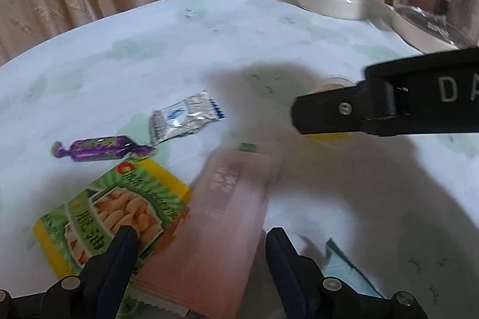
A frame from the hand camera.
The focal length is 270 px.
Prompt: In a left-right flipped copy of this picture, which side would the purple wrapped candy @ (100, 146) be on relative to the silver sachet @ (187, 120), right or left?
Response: right

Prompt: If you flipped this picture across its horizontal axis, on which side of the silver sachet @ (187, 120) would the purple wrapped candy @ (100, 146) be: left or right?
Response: left

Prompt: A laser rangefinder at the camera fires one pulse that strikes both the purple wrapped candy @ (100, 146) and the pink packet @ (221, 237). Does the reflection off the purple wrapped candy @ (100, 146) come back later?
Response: yes

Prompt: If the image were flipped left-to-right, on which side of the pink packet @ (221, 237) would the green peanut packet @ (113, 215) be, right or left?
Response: right

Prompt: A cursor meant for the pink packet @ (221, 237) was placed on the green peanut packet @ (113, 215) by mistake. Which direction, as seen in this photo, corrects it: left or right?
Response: right

